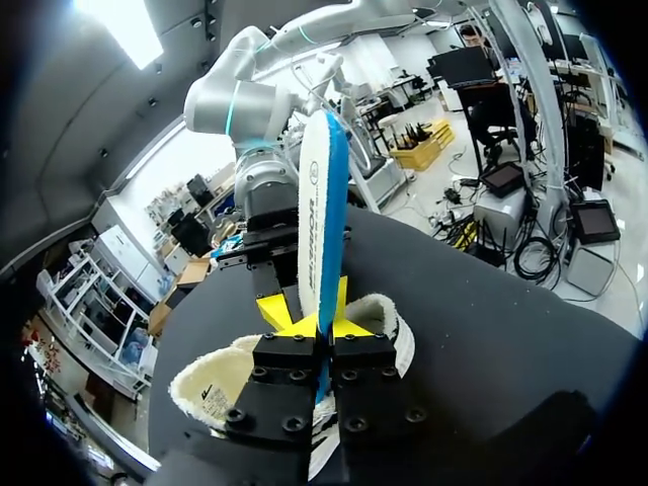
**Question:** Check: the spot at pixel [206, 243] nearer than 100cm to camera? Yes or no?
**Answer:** no

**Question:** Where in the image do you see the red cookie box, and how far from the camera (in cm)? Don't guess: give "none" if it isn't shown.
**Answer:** none

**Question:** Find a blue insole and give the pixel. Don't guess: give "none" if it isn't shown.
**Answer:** [322, 182]

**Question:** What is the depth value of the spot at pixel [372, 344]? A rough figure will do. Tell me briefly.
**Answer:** The depth at the spot at pixel [372, 344] is 8cm.

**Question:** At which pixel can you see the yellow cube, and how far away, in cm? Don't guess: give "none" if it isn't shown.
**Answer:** none

